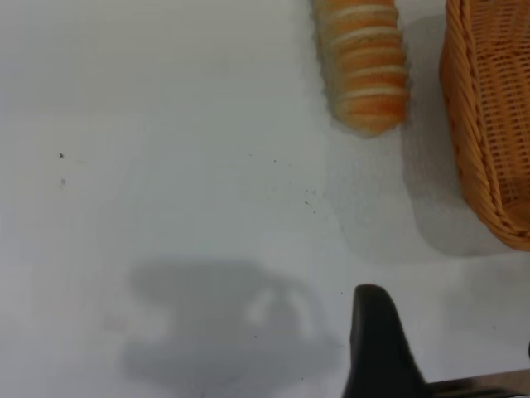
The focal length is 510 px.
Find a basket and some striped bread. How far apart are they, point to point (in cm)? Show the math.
Basket: at (484, 65), depth ~ 42.6 cm
Striped bread: at (359, 35), depth ~ 38.9 cm
Offset in the image plane ~ 11.1 cm
Depth offset = 42.6 - 38.9 = 3.7 cm
Total distance = sqrt(offset in the image plane**2 + depth offset**2) = sqrt(11.1**2 + 3.7**2) = 11.7 cm
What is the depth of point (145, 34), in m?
0.412
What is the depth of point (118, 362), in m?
0.374
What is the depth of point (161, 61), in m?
0.411
